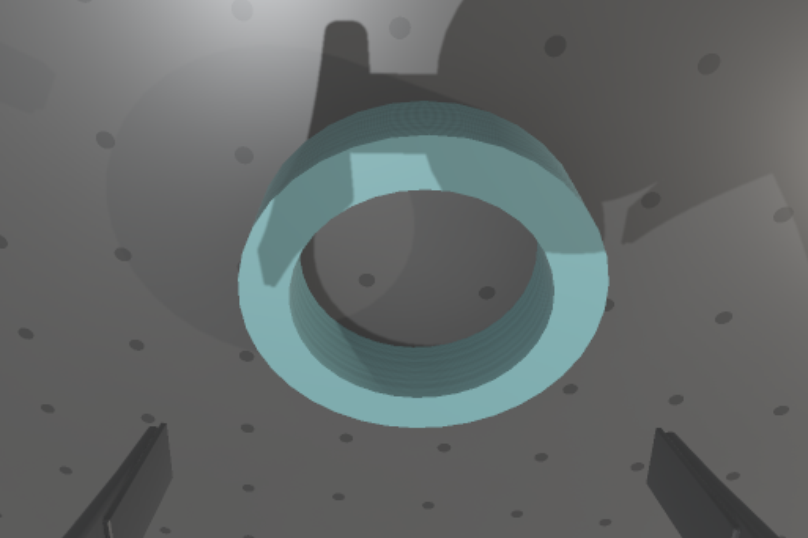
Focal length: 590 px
Question: The roll of tape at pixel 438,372 is to the right of the end effector, true? (yes/no)
Answer: yes

Question: how far ahead along the gripper direction is the roll of tape
In cm, please.
Answer: 7.8 centimeters

Question: Are you pointing at pixel 633,305 closely enough that the miss is under 3 centimeters? (yes/no)
Answer: no

Question: How far must I push the gripper forward so the fingertips line up with pixel 62,126 (cm)?
Answer: 7.0 centimeters

Question: To get my fingers lined up with pixel 62,126, which way and how far do I move sideways (cm)?
Answer: 9.7 centimeters left

